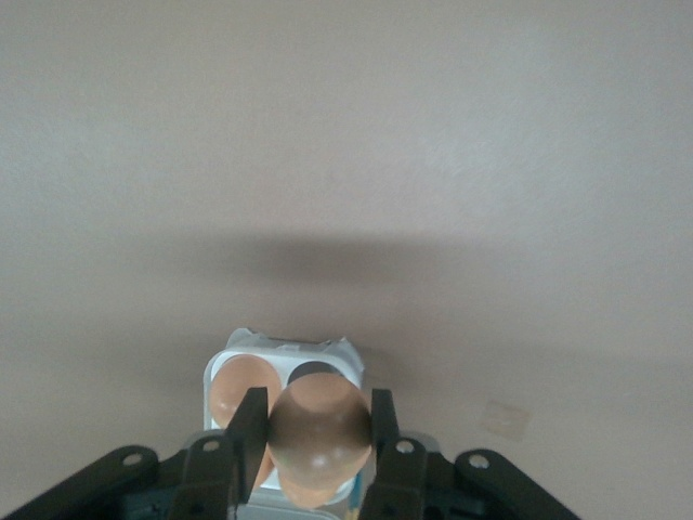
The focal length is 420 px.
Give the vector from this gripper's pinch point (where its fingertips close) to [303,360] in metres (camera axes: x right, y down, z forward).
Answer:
(-0.018, 0.002, 0.098)

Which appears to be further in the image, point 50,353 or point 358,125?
point 50,353

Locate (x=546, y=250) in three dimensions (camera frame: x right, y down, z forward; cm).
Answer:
(12.6, -0.7, 26.6)

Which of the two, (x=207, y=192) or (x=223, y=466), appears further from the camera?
(x=207, y=192)

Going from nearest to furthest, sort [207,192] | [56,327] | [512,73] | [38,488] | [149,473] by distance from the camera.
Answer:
[149,473] → [512,73] → [207,192] → [56,327] → [38,488]

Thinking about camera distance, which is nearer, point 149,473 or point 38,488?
point 149,473

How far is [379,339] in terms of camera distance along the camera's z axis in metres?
0.29

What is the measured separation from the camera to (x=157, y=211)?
11.68 inches

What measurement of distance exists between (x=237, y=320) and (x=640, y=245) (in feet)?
0.88

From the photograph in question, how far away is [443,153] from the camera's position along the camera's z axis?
26.7cm

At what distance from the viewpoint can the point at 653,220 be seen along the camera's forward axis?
0.26 metres

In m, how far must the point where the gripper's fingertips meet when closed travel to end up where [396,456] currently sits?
0.06

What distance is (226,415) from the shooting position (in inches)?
9.61

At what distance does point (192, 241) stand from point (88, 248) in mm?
83

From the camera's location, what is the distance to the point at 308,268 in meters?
0.29

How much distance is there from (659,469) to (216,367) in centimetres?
29.7

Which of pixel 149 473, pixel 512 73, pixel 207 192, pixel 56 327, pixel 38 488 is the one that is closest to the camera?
pixel 149 473

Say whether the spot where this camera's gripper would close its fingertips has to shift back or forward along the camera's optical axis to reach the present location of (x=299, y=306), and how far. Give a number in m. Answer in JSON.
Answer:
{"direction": "forward", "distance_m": 0.128}

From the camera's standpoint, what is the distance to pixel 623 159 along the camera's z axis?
254 millimetres

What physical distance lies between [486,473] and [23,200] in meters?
0.36

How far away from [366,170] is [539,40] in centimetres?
13.0

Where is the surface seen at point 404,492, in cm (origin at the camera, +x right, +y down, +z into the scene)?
(1.2, 5.1, 9.2)

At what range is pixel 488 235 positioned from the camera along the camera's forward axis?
269 millimetres

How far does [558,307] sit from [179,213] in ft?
0.86

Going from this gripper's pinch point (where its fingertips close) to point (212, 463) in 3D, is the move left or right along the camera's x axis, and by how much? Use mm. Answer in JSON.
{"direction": "left", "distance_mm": 25}

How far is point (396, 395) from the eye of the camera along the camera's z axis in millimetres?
290

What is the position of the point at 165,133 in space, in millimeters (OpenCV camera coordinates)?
(-128, -89, 289)
